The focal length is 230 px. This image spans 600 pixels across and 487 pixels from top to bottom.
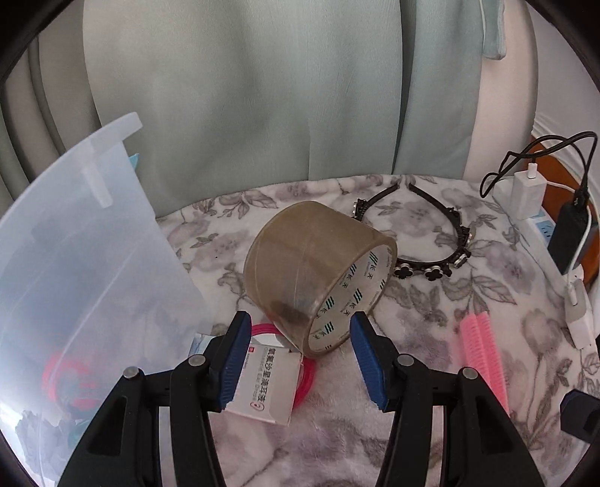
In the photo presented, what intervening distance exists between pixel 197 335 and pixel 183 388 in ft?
0.33

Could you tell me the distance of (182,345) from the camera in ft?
0.44

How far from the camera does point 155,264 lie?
0.371ft

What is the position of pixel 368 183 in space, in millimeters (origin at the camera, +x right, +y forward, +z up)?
(84, 261, 91)

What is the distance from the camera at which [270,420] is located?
96mm

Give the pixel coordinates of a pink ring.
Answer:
(306, 378)

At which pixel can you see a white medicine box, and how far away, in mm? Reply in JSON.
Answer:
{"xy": [266, 386], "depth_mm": 108}

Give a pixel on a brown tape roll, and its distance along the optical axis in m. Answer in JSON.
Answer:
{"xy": [319, 274], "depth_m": 0.096}

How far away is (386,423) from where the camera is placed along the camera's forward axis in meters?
0.10

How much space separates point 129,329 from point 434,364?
0.602 feet

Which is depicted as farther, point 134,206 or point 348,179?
point 348,179

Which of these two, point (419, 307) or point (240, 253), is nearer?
point (419, 307)

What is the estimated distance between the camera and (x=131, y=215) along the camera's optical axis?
9.0cm

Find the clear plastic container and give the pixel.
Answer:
(75, 262)

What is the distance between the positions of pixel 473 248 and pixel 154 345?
27.3cm

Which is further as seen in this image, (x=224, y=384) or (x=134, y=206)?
(x=134, y=206)

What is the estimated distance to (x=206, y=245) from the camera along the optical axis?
0.804 ft

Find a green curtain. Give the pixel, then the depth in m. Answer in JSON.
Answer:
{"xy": [244, 94], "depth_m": 0.194}

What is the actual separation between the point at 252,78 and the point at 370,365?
26.3 cm

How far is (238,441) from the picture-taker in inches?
4.31

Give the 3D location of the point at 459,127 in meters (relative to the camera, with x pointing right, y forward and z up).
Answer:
(0.202, 0.202, 0.164)

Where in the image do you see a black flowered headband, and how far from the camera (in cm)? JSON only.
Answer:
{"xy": [463, 236], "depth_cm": 18.6}

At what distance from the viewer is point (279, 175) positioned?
27.5 cm
